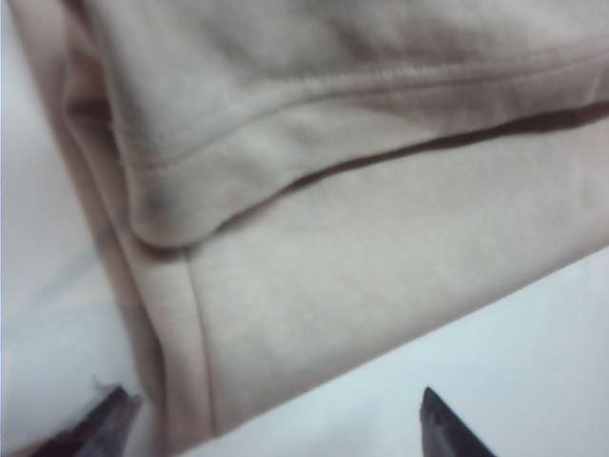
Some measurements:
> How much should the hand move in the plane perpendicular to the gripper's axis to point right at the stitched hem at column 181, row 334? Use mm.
23 left and 6 up
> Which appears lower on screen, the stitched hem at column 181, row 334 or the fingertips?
the fingertips
